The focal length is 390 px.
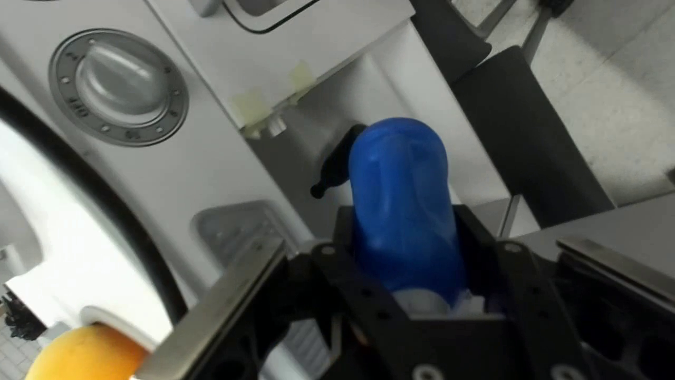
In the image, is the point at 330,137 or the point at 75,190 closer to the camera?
the point at 75,190

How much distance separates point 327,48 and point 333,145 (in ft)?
0.449

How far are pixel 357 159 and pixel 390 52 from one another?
318 millimetres

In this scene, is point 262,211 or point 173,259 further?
point 262,211

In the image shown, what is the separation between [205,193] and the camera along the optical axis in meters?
0.186

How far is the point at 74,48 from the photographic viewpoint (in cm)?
16.1

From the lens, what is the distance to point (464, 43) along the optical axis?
47.6 centimetres

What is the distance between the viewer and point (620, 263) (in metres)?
0.116

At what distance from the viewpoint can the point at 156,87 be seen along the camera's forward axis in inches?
7.06

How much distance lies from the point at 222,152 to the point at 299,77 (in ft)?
0.309

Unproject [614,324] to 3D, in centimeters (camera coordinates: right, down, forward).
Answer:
(7.8, 3.8, 10.9)

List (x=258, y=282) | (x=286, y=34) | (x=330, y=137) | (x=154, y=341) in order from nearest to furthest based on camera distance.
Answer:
(x=258, y=282) < (x=154, y=341) < (x=286, y=34) < (x=330, y=137)

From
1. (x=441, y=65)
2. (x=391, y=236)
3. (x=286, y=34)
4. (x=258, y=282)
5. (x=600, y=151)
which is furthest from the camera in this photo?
(x=600, y=151)

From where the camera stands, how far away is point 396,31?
43.2 centimetres

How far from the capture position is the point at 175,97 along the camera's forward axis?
19.1 cm

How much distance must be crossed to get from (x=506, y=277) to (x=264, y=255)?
69 mm

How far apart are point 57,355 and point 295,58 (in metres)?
0.225

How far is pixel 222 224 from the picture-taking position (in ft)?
0.612

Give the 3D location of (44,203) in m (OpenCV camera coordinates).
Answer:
(-0.127, 0.005, 0.168)

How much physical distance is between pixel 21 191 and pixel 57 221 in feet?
0.078

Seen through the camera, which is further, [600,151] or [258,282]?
[600,151]

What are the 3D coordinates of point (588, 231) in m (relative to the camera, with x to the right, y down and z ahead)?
(0.194, 0.031, 0.299)

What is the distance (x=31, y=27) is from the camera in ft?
0.509
